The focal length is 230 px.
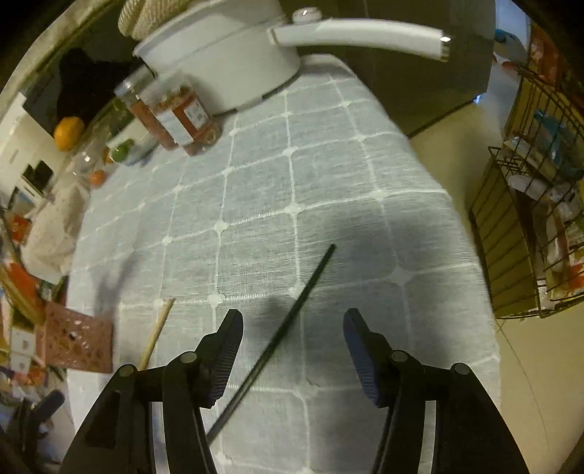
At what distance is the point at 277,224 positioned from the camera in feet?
0.601

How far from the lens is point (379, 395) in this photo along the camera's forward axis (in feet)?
0.207

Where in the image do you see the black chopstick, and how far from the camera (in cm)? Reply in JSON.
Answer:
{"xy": [285, 328], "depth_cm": 15.1}

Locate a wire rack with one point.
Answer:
(540, 204)

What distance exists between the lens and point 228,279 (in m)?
0.178

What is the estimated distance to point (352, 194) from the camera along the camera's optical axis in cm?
17.3

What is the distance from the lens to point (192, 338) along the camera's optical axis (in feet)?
0.548

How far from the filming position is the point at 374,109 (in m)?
0.200

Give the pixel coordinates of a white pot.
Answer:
[226, 54]

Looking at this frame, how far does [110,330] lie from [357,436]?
11.11 inches

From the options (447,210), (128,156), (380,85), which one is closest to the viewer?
(447,210)

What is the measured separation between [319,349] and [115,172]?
1.670ft

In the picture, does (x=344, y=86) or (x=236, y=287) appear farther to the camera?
(x=344, y=86)

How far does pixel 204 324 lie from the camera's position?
169 millimetres

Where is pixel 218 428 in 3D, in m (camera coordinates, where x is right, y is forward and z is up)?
(-0.060, 0.132, -0.136)

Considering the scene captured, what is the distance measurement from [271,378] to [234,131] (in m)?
0.276

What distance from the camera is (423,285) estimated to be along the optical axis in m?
0.133

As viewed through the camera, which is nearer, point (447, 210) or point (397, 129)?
point (447, 210)

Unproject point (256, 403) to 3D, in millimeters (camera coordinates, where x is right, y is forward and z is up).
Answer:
(-27, 135, -105)

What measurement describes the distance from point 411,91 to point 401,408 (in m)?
0.627
